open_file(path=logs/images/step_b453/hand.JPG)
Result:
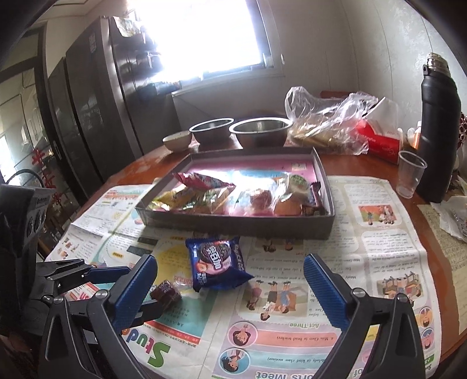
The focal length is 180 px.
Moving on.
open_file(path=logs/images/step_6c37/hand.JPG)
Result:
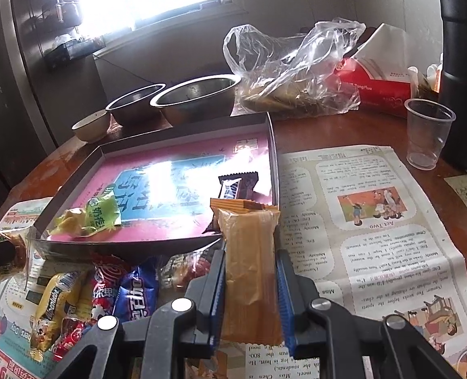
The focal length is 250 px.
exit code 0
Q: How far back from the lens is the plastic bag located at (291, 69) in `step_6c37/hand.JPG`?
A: Roughly 0.301 metres
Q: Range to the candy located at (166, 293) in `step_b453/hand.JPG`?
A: Roughly 0.162 metres
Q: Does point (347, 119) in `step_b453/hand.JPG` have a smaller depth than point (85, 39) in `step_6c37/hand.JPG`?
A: Yes
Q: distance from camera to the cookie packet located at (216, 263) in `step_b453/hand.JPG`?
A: Roughly 0.182 metres
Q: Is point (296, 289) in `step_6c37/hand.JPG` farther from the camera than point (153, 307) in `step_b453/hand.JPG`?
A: No
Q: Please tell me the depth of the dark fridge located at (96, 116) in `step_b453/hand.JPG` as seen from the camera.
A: Roughly 0.813 metres
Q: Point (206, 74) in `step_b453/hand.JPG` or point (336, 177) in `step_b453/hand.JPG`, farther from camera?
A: Point (206, 74) in `step_b453/hand.JPG`
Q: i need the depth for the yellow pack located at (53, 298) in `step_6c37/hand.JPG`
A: Roughly 0.165 metres
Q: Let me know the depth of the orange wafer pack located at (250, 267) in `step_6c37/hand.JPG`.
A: Roughly 0.110 metres
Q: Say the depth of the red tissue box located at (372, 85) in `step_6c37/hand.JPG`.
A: Roughly 0.355 metres
